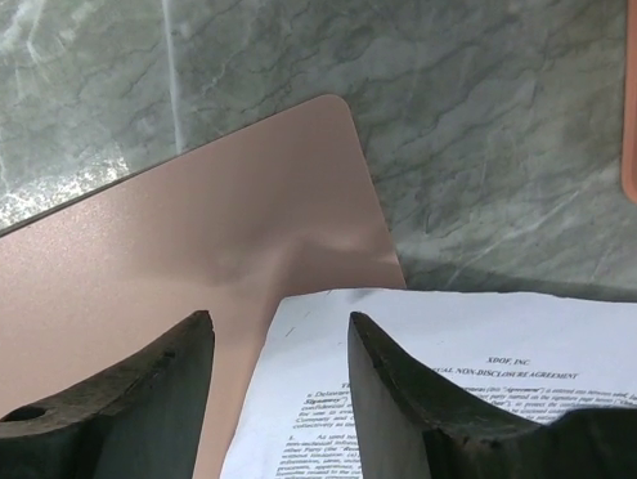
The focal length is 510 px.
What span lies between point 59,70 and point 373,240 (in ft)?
0.33

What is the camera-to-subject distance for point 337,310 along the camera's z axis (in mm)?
177

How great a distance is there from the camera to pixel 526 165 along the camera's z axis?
0.16 meters

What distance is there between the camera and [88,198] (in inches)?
5.44

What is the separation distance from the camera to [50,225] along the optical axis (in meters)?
0.14

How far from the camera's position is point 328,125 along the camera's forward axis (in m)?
0.14

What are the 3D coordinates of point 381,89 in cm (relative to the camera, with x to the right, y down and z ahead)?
(1.7, -4.0, 13.8)

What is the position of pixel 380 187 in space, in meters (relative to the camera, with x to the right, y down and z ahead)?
(0.018, -0.016, 0.154)

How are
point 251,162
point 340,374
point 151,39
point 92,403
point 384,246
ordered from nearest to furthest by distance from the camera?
point 92,403 < point 151,39 < point 251,162 < point 384,246 < point 340,374

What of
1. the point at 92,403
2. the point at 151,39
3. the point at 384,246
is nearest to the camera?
the point at 92,403

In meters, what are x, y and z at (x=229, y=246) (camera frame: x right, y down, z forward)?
(-0.027, 0.002, 0.155)

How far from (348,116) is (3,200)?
0.317 ft

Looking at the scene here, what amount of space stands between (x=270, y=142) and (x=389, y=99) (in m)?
0.03

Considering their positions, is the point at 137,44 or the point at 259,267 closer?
the point at 137,44

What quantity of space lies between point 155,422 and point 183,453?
0.081 ft

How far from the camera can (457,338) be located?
7.70 inches

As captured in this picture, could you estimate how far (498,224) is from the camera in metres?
0.17

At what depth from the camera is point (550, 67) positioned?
0.471ft

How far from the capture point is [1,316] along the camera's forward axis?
153mm

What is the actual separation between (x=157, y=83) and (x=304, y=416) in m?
0.14

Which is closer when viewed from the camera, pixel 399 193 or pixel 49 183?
pixel 49 183

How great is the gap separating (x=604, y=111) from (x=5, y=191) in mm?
172

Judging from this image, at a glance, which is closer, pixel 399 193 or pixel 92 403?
pixel 92 403
